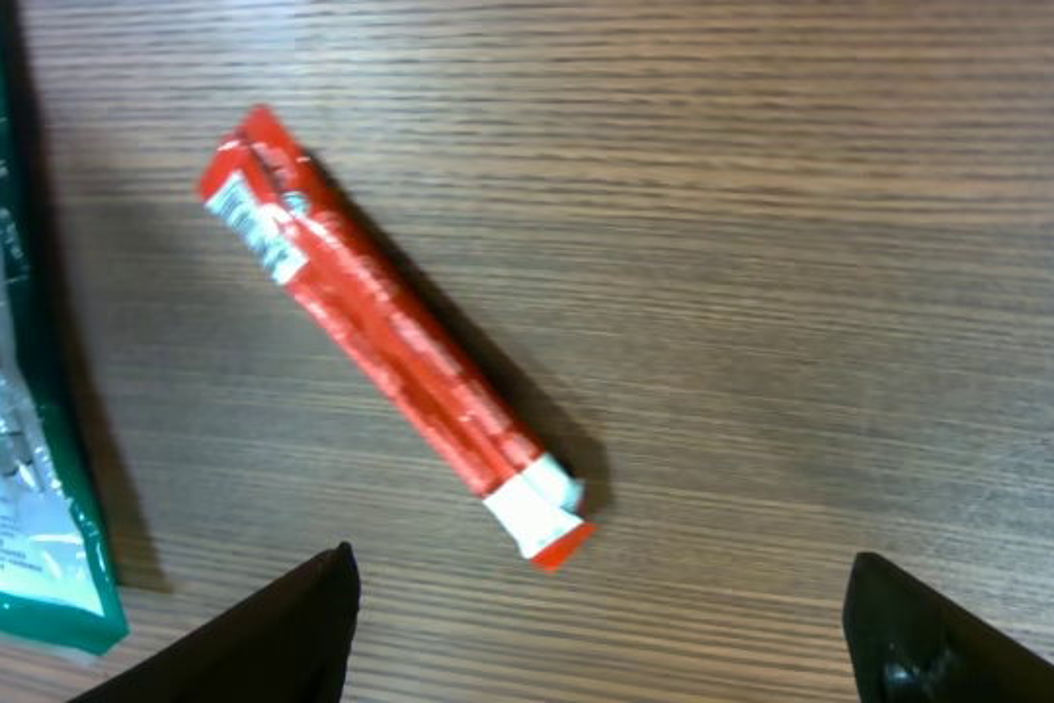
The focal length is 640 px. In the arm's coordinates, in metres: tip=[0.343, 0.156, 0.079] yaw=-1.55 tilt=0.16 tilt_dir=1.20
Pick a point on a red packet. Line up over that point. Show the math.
Red packet: pixel (266, 192)
Where the gripper would land: (650, 361)
Error right in the picture ≈ -0.105 m
Error up in the picture ≈ 0.046 m
Picture right, in the arm's axes = (cos(yaw), sin(yaw)) = (cos(-1.55), sin(-1.55)) = (0.021, -1.000)
Picture up, in the arm's axes = (-sin(yaw), cos(yaw)) = (1.000, 0.021)
Move = error right × picture right + error up × picture up = -0.105 × (0.021, -1.000) + 0.046 × (1.000, 0.021) = (0.044, 0.106) m
Goal = tip + move = (0.343, 0.156) + (0.044, 0.106) = (0.387, 0.262) m
Length of the move = √(0.044² + 0.106²) = 0.115 m
Already lined up (within 0.02 m)? 0.115 ≥ 0.02, so no
